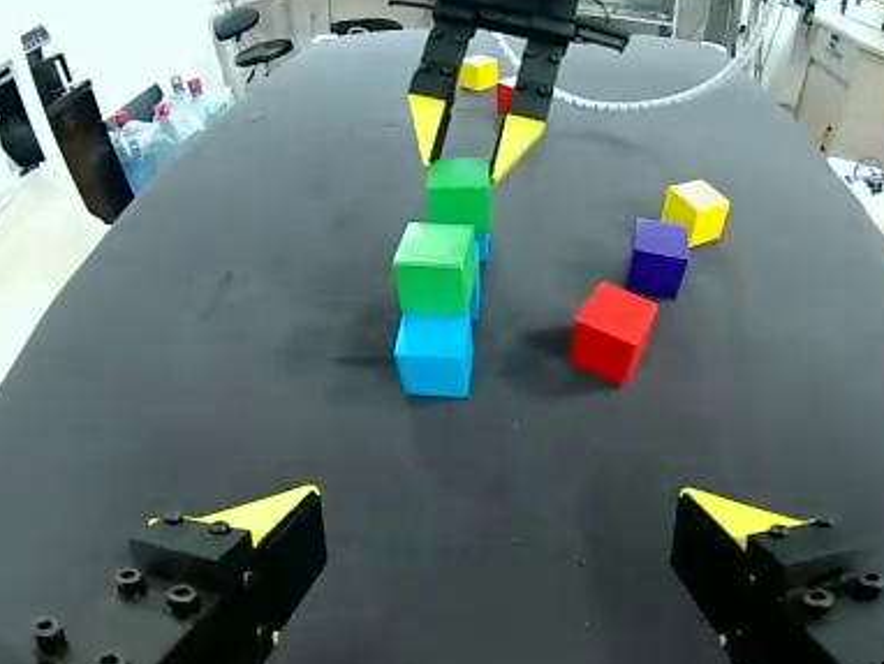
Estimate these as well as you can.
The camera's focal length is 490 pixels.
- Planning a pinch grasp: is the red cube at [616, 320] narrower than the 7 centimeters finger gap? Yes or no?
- Yes.
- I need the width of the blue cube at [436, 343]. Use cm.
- Approximately 3.3 centimeters.
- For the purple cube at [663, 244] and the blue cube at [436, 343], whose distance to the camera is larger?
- That would be the purple cube.
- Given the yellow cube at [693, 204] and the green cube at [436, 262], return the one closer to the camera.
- the green cube
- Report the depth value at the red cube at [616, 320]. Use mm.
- That's 214 millimeters.
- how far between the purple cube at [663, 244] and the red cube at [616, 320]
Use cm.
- 6.5 centimeters
